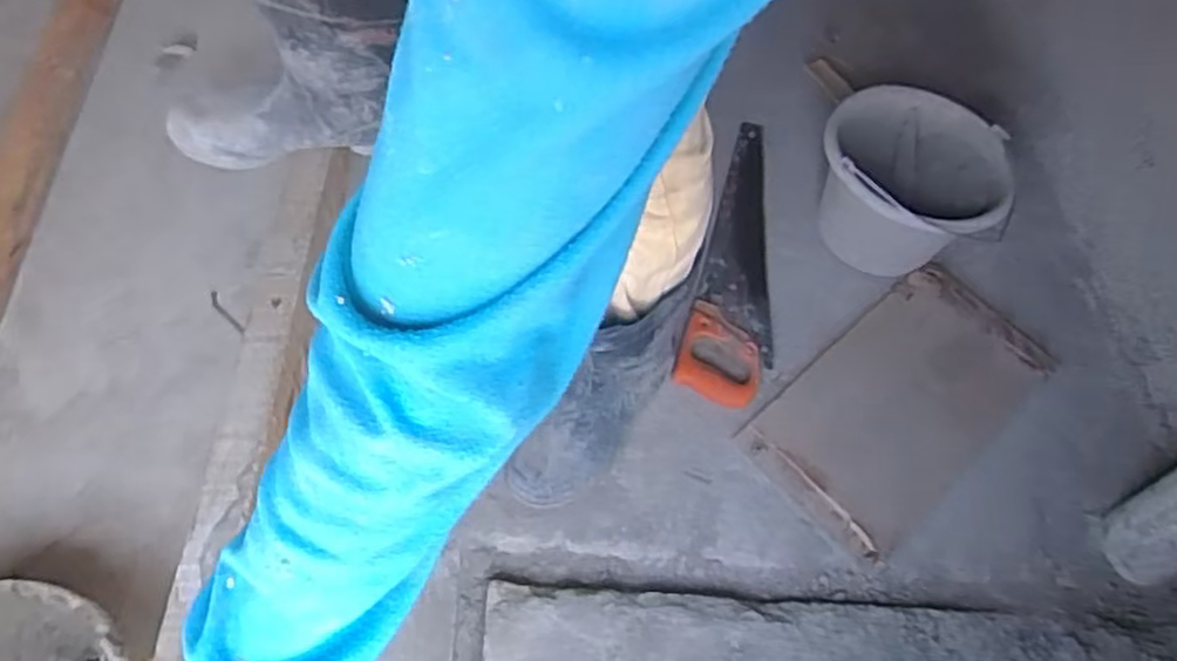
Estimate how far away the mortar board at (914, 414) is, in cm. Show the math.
Endpoints: (992, 305), (801, 506)
Real size ≈ 34.5 cm
Apparent size = sqrt((992 - 801)^2 + (506 - 305)^2) = 277 px
Focal length ≈ 800 px
Distance = focal length * real size / apparent size = 800 * 34.5 / 277 = 99.6 cm
